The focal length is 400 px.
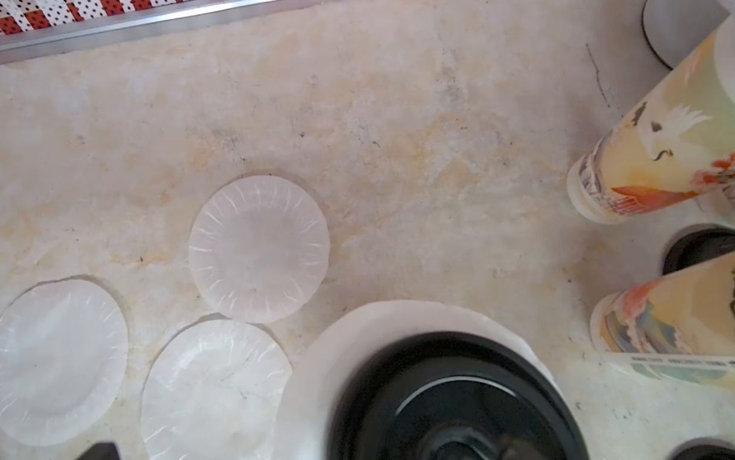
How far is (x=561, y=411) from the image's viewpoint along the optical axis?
0.146 meters

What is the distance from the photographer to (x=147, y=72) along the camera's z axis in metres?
0.369

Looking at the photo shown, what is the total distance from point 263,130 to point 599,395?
0.339 metres

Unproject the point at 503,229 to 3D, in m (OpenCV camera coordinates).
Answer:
(0.111, 0.000, 0.367)

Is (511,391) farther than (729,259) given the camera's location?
No

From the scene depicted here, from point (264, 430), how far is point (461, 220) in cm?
22.6

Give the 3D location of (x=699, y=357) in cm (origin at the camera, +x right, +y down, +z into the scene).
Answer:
(18.0, 6.6, 25.6)

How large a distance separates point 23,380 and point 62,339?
0.041 metres

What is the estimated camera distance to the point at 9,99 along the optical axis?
34.5 centimetres

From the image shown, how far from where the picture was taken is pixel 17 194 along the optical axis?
12.69 inches

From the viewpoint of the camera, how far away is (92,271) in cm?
31.3

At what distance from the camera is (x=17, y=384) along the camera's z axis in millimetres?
281

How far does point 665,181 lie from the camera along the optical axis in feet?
0.966

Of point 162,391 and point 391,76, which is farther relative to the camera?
point 391,76

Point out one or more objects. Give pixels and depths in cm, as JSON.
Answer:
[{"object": "black lid", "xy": [409, 441], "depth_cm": 13.5}]

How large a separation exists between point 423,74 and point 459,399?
32.4cm

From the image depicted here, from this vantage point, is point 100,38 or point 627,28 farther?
point 627,28

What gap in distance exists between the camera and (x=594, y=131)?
403 mm
